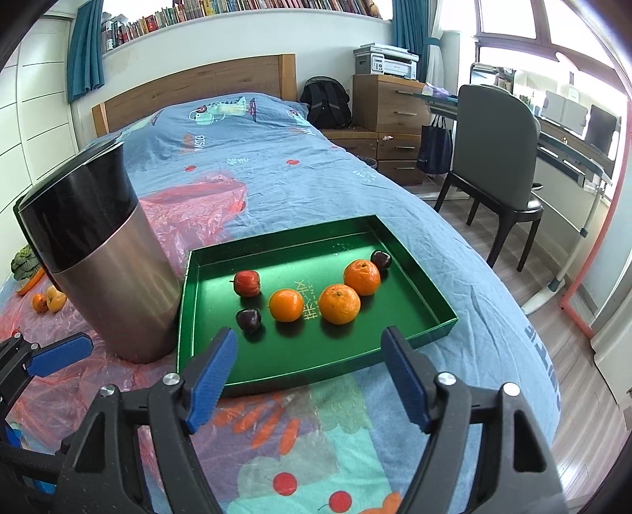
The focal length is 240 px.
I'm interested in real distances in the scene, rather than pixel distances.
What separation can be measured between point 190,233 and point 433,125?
5.315ft

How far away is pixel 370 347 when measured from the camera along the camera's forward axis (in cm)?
24.5

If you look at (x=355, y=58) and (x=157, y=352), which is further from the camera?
(x=355, y=58)

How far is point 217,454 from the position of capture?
0.510 ft

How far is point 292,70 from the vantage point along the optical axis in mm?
1285

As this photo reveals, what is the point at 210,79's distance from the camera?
1.19 m

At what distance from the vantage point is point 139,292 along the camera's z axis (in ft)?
0.66

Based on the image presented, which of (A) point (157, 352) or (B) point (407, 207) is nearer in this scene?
(A) point (157, 352)

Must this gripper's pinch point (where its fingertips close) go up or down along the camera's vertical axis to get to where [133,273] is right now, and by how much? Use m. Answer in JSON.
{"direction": "up", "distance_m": 0.028}

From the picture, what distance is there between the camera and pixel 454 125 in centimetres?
135.1

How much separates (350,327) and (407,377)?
7.35 inches

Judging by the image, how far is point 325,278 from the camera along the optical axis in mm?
324

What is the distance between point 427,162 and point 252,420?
166.5cm

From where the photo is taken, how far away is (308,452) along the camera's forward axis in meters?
0.17

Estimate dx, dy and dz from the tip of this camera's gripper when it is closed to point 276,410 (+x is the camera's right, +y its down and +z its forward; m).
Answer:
(-0.031, 0.097, 0.064)

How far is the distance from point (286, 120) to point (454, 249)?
1.17 meters

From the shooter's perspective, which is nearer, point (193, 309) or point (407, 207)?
point (193, 309)

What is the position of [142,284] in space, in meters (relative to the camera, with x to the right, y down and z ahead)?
(-0.169, 0.020, 0.205)

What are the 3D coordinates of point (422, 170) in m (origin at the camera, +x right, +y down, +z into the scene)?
(0.770, -0.642, 1.422)

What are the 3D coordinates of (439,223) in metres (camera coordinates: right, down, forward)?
(0.256, -0.082, 0.424)

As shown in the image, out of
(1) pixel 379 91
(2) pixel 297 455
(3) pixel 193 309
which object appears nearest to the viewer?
(2) pixel 297 455

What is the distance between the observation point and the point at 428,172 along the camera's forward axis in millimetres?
1403

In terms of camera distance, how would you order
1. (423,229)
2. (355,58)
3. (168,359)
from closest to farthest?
1. (168,359)
2. (423,229)
3. (355,58)

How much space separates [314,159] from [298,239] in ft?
1.51

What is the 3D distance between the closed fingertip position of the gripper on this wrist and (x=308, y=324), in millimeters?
147

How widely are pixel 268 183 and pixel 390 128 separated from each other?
4.328 ft

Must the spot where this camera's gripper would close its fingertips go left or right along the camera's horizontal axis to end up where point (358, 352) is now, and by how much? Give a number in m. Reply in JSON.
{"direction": "right", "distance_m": 0.052}
